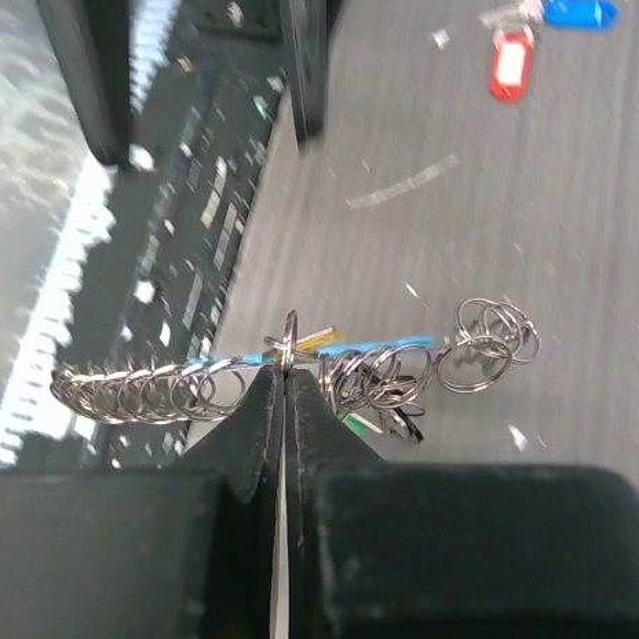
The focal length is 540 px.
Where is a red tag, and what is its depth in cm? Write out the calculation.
Location: (512, 57)
Edges: (493, 62), (529, 64)
Apparent size = √((529 − 493)² + (64 − 62)²) = 36 px
Actual size ≈ 2.4 cm
Distance from the camera = focal length × actual size / apparent size = 540 × 2.4 / 36 = 36.0 cm
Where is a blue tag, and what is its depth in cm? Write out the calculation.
Location: (573, 11)
Edges: (544, 9), (617, 13)
Apparent size = √((617 − 544)² + (13 − 9)²) = 73 px
Actual size ≈ 4.9 cm
Distance from the camera = focal length × actual size / apparent size = 540 × 4.9 / 73 = 36.2 cm
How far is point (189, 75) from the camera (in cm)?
40.1
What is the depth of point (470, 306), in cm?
33.4
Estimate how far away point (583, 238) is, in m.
0.334
